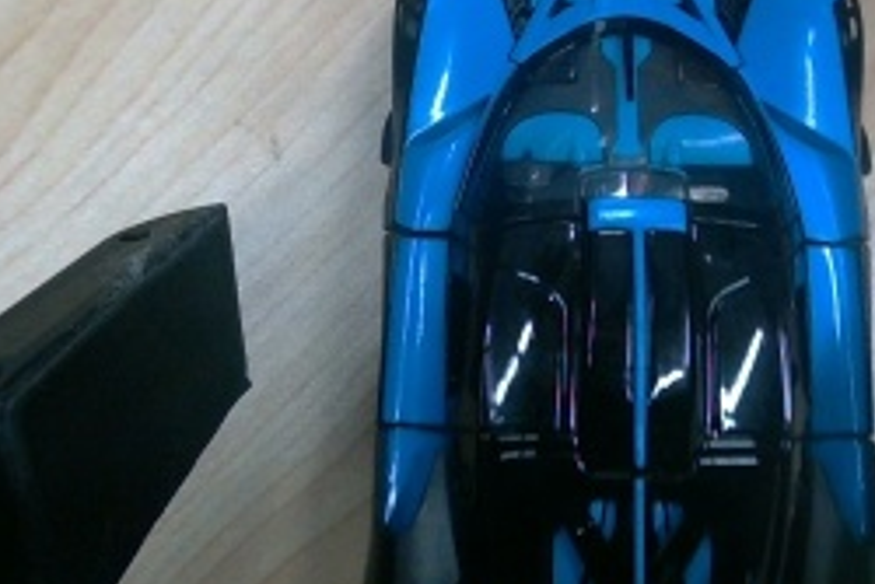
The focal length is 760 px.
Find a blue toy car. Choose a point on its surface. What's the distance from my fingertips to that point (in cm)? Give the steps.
Where the fingertips would meet: pixel (596, 264), depth ≈ 11.4 cm
Blue toy car: pixel (631, 487), depth ≈ 8.4 cm
Forward = object depth − fingertip depth = 8.4 − 11.4 = -3.0 cm
Right of the fingertips ≈ 0.1 cm
Down from the fingertips ≈ 2.3 cm
Straight-line distance = √(forward² + right² + down²) = √((-3.0)² + 0.1² + 2.3²) = 3.8 cm
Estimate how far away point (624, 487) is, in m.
0.08
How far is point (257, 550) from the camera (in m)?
0.12
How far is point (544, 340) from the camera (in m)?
0.09
